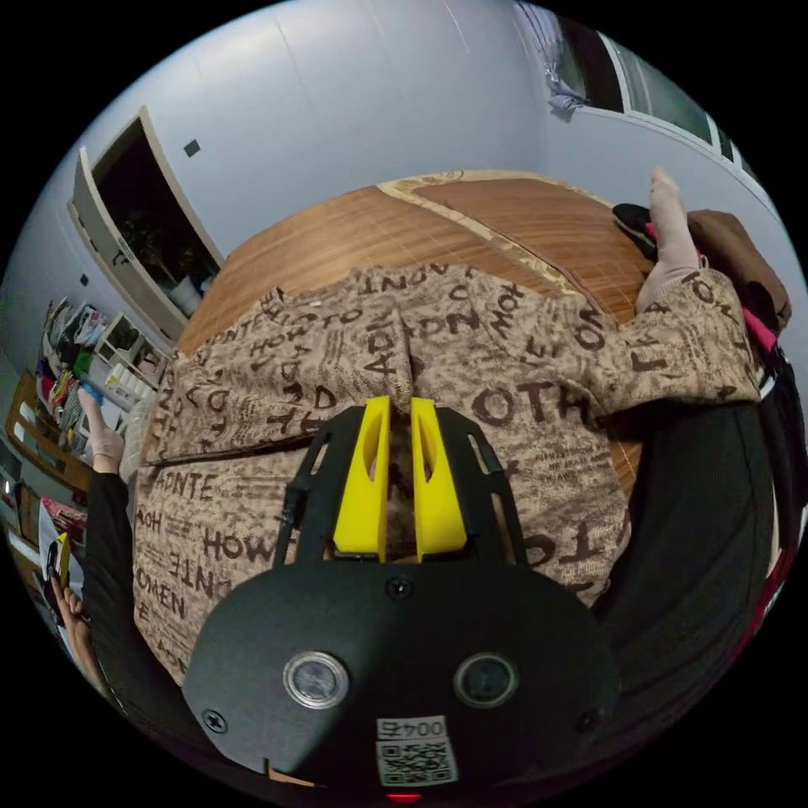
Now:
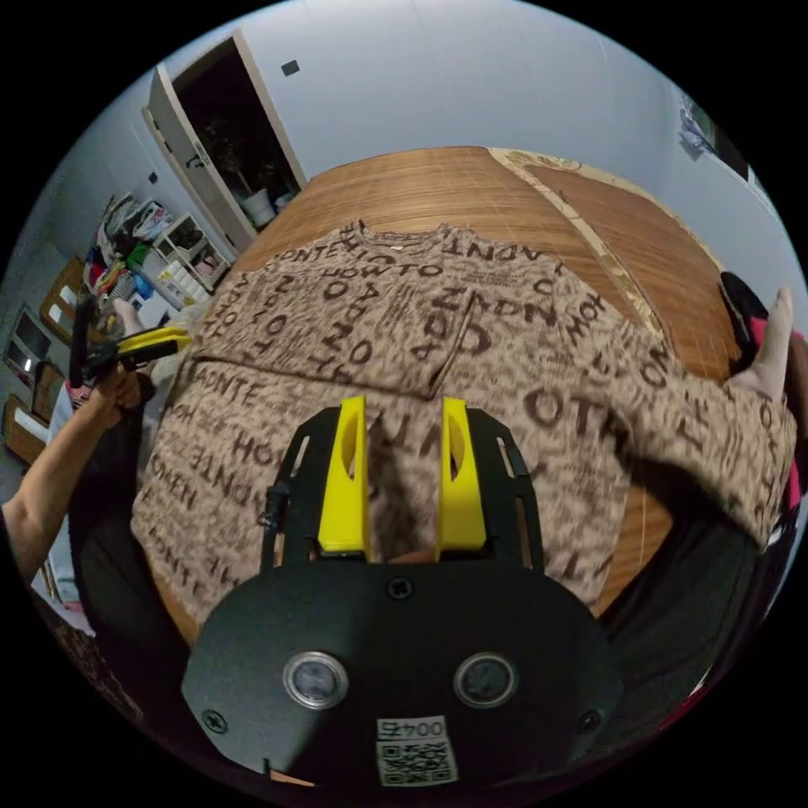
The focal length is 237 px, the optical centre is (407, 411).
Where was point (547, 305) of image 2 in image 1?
[467, 309]
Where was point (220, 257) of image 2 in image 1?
[159, 352]
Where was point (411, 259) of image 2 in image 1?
[331, 310]
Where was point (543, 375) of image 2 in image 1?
[483, 377]
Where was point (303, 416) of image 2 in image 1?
[259, 496]
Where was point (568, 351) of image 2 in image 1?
[500, 345]
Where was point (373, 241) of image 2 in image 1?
[292, 303]
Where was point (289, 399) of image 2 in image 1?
[243, 482]
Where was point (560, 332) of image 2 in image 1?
[486, 330]
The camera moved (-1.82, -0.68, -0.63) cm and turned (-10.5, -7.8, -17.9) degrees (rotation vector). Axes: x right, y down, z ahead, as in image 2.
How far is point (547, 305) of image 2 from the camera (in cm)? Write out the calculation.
Same point in image 1: (467, 309)
Lens distortion: too large to triangulate
Depth ~ 22.3 cm
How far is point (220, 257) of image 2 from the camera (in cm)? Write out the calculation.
Same point in image 1: (159, 352)
Lens distortion: too large to triangulate
Depth ~ 156.8 cm
